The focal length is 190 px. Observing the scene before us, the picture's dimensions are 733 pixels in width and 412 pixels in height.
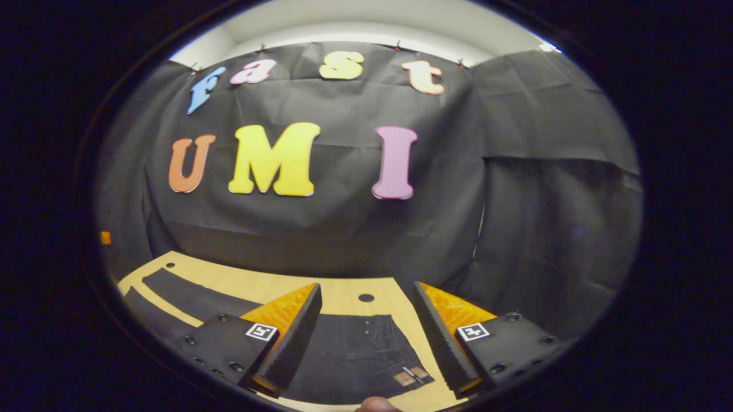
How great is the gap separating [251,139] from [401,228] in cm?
72.1

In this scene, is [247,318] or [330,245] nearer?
[247,318]

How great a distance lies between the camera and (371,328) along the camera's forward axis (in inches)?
14.87

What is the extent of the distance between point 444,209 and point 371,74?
2.598ft

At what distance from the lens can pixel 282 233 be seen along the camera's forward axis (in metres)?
0.62

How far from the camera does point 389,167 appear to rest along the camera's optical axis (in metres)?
0.66

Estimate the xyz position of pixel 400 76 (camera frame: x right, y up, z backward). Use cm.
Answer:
(15.5, 73.1, -64.5)

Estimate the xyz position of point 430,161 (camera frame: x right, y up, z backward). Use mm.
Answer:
(262, 233, -704)

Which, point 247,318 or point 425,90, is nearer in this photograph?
point 247,318

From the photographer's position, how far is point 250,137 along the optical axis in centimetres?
55.7

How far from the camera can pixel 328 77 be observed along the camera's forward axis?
0.60 metres

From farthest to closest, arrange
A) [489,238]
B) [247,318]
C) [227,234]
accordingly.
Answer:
1. [489,238]
2. [227,234]
3. [247,318]

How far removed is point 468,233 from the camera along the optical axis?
2.532 ft

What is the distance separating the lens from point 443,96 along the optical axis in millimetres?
668

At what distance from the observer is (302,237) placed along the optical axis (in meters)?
0.63

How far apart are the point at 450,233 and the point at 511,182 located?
397 mm

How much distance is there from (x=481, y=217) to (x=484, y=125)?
20.96 inches

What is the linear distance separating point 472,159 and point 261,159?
0.90 m

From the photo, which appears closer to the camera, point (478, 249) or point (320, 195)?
point (320, 195)

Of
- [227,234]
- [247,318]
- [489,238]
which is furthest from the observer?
[489,238]

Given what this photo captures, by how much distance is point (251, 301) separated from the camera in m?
0.41

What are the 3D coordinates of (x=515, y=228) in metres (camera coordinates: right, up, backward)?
(0.647, -0.087, -0.611)

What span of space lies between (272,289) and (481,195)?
0.97 meters
